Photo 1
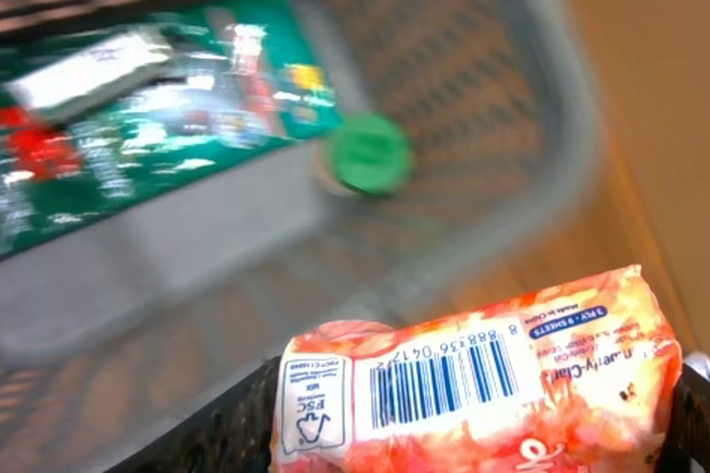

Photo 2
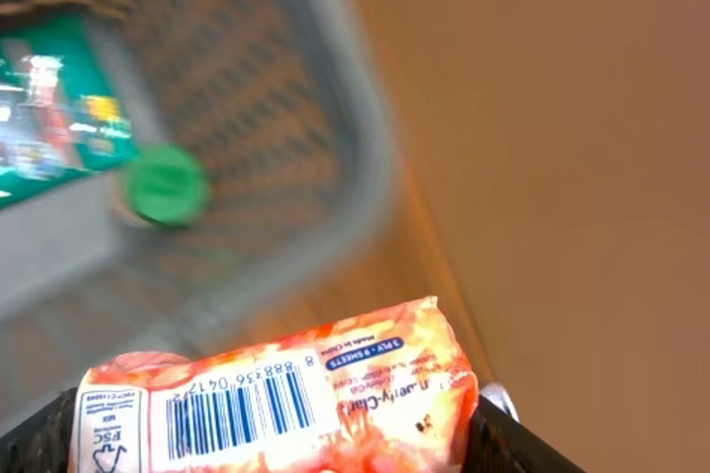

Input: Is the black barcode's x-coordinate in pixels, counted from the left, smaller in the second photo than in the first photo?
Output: yes
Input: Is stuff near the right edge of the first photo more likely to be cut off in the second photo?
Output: no
